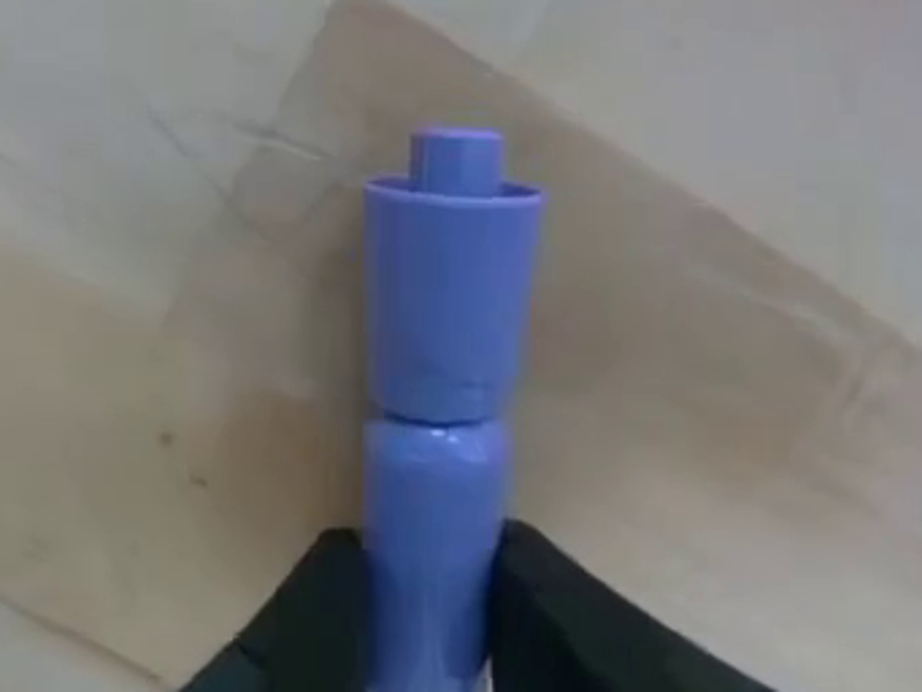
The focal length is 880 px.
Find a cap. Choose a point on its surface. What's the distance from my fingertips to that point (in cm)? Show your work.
Where the fingertips would meet: at (445, 575), depth ≈ 10.9 cm
Cap: at (450, 268), depth ≈ 8.7 cm
Ahead = object depth - fingertip depth = 8.7 - 10.9 = -2.2 cm
Right of the fingertips ≈ -0.2 cm
Down from the fingertips ≈ -3.4 cm
Straight-line distance = √(ahead² + right² + down²) = √((-2.2)² + (-0.2)² + (-3.4)²) = 4.1 cm
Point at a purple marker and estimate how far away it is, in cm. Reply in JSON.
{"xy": [444, 350], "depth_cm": 8.9}
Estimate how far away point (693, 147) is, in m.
0.10
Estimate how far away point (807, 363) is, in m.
0.10
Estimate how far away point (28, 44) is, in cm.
9.5
